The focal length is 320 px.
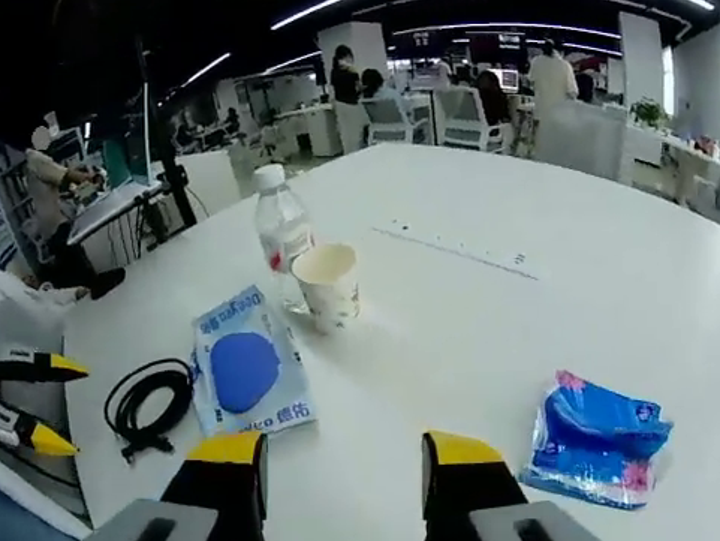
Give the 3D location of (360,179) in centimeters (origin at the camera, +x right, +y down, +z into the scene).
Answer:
(0.2, -23.8, 79.8)

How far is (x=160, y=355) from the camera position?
1.132 ft

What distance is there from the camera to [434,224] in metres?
0.530

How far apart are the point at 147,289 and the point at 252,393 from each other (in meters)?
0.384

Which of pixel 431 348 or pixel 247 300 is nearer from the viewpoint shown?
pixel 431 348

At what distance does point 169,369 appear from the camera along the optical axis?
0.323 metres

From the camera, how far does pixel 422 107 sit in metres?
2.984

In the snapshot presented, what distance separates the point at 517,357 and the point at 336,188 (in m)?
0.603

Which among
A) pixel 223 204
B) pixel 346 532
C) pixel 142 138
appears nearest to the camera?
pixel 346 532

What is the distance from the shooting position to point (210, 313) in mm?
367

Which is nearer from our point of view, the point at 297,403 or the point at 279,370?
the point at 297,403

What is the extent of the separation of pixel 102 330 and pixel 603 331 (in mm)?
745

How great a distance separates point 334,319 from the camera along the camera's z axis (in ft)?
1.067

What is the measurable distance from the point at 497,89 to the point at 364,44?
127.04 inches

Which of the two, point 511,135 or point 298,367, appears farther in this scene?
point 511,135

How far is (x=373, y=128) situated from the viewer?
2.883 m

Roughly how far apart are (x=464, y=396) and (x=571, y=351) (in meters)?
0.132

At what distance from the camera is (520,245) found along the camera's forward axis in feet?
1.454

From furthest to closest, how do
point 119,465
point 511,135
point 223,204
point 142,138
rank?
1. point 511,135
2. point 223,204
3. point 142,138
4. point 119,465

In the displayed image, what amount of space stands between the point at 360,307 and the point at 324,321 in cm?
6.1

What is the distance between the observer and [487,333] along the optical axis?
1.025 ft

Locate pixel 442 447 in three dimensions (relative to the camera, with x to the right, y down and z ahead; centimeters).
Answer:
(2.9, 5.9, 9.3)

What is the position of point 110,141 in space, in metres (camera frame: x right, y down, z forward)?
(-1.152, -0.641, 1.045)
